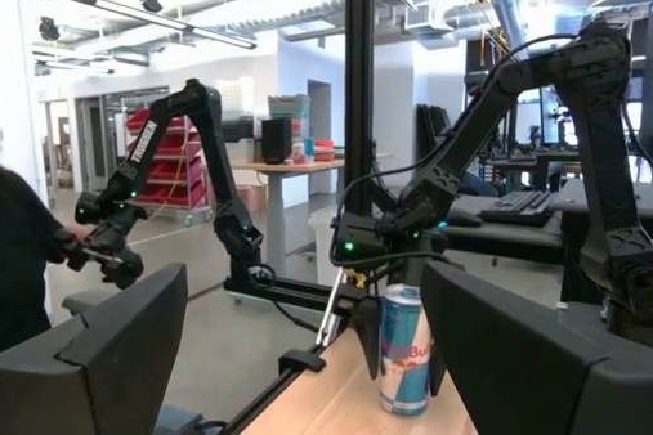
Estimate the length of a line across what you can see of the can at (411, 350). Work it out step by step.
Real span ≈ 5.2 cm
Opposite edges: (380, 350), (429, 350)
Span in pixels = 429 - 380 = 49 px
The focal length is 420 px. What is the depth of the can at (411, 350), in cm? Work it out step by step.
Distance from the camera = focal length × real span / span in pixels = 420 × 5.2 / 49 = 44.6 cm
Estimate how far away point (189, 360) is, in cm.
203.8
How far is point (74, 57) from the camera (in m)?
5.015
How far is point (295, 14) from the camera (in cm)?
467.4
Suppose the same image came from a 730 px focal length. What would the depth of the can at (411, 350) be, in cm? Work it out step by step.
Distance from the camera = focal length × real span / span in pixels = 730 × 5.2 / 49 = 77.5 cm
